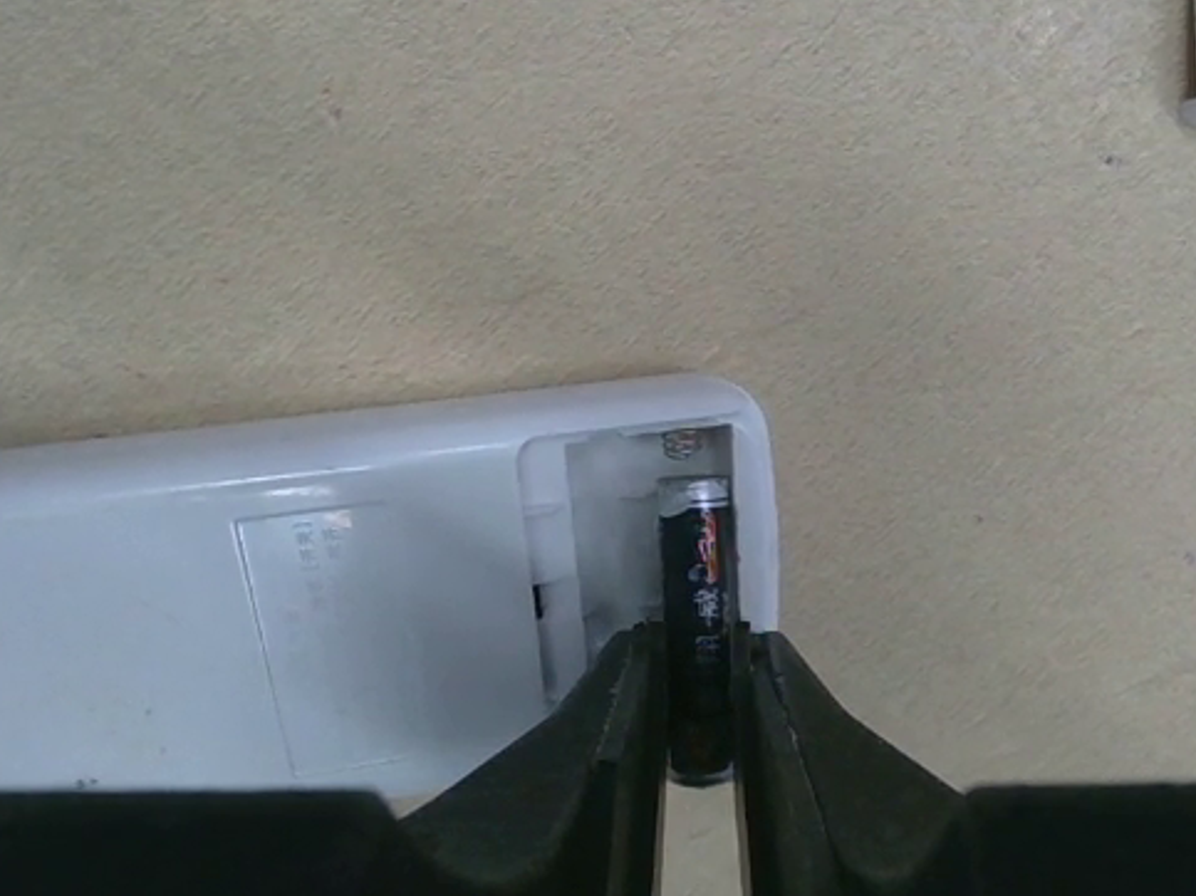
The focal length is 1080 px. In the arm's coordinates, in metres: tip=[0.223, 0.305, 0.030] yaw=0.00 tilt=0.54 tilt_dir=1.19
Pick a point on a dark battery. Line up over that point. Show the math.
Dark battery: pixel (699, 553)
Spot straight below the gripper: (702, 628)
Error right in the image: about -0.001 m
Error up in the image: about 0.013 m
Image right, in the arm's axes = (cos(yaw), sin(yaw)) = (cos(0.00), sin(0.00)) = (1.000, 0.000)
Image up, in the arm's axes = (-sin(yaw), cos(yaw)) = (0.000, 1.000)
Move = error right * image right + error up * image up = -0.001 * (1.000, 0.000) + 0.013 * (0.000, 1.000) = (-0.001, 0.013) m
New position = tip + move = (0.223, 0.305) + (-0.001, 0.013) = (0.222, 0.318) m
Distance to move = sqrt((-0.001)^2 + 0.013^2) = 0.013 m
Already lined up (within 0.02 m)? 0.013 < 0.02, so yes
